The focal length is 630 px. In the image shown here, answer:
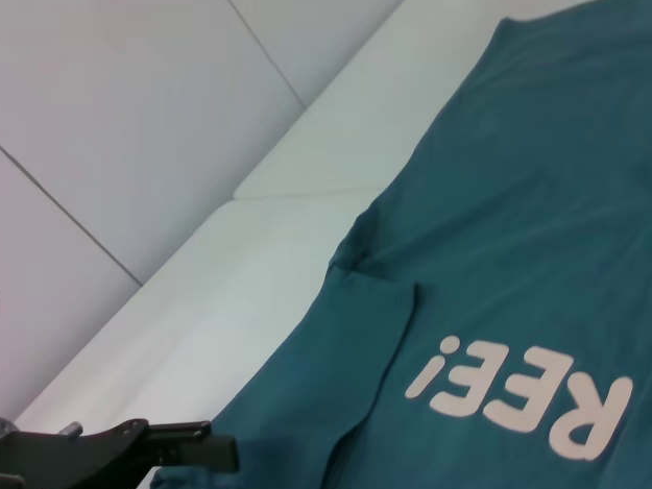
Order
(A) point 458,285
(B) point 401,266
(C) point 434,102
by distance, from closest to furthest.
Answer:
(A) point 458,285 → (B) point 401,266 → (C) point 434,102

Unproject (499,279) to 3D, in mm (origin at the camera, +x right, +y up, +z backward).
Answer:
(121, -25, -442)

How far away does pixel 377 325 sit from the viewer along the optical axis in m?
0.476

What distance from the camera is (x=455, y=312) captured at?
44.5cm

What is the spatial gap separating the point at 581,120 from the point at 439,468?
0.320 meters

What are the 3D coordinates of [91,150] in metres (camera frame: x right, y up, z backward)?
(-0.322, 0.129, -0.878)

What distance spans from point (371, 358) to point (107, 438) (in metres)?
0.184

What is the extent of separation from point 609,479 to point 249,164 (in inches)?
31.48

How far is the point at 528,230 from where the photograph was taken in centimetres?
46.2

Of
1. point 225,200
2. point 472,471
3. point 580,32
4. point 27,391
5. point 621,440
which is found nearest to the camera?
point 621,440

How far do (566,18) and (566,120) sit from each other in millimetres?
203

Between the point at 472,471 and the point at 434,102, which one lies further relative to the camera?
the point at 434,102

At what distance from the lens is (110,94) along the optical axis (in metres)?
0.882

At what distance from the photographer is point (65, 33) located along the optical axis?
84.1cm

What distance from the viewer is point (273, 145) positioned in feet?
3.391

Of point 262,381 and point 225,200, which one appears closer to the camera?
point 262,381

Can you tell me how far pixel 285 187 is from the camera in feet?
2.747

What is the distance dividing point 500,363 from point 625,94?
268mm

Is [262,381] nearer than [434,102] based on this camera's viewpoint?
Yes

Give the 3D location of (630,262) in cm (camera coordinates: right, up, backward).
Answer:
(18.4, -1.1, -38.4)

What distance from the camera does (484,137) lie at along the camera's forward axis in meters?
0.600

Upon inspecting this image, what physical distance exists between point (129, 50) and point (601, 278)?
728 millimetres

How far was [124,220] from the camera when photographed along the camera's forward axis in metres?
0.915
